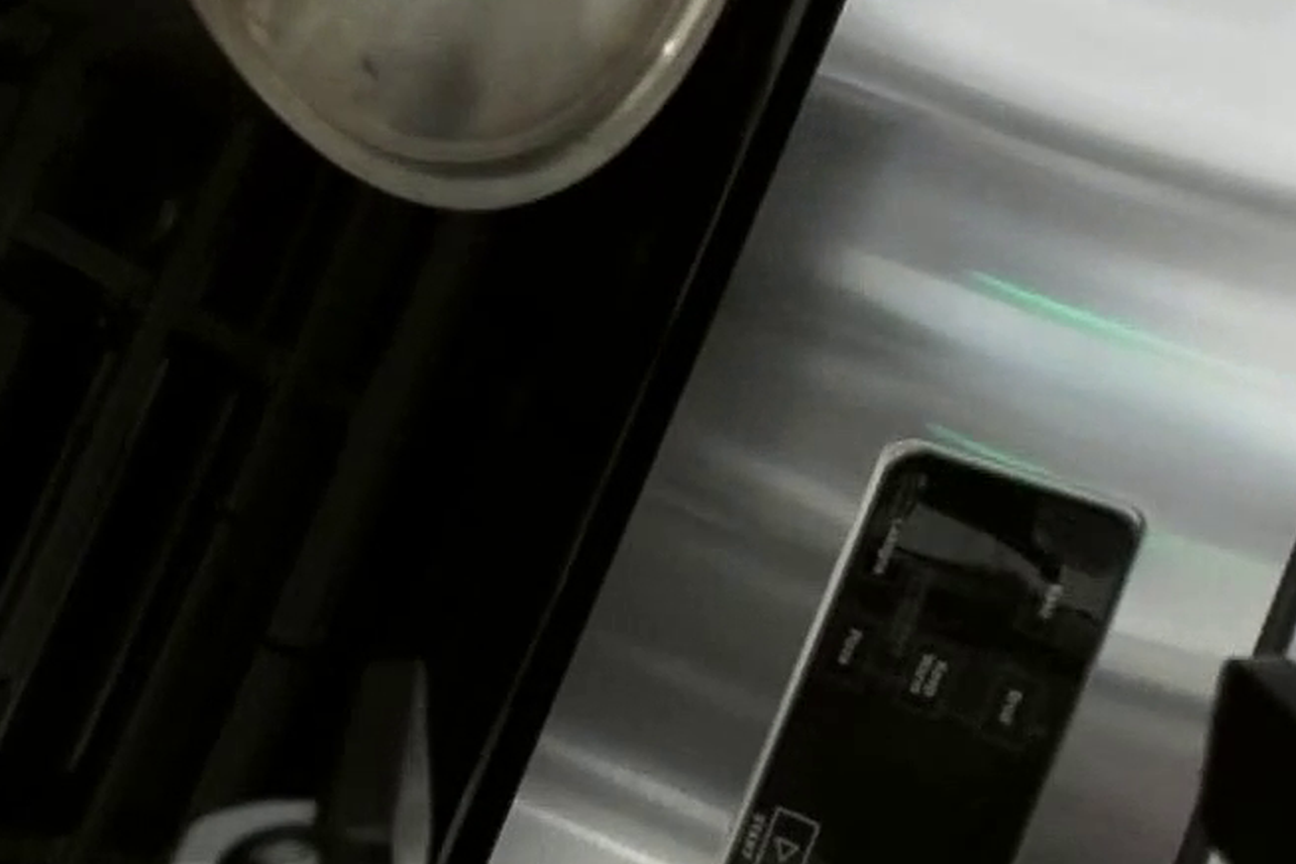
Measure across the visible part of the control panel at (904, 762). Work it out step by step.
True size ≈ 6.6 cm
Endpoints: (781, 714), (1032, 812)
Apparent size = sqrt((1032 - 781)^2 + (812 - 714)^2) = 269 px
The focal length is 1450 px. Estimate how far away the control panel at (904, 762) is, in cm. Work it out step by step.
Depth = focal length * true size / apparent size = 1450 * 6.6 / 269 = 35.6 cm
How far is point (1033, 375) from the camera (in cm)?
37.7
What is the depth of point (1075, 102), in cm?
38.8
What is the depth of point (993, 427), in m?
0.378
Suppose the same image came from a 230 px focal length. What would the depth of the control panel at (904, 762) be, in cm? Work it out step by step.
Depth = focal length * true size / apparent size = 230 * 6.6 / 269 = 5.6 cm
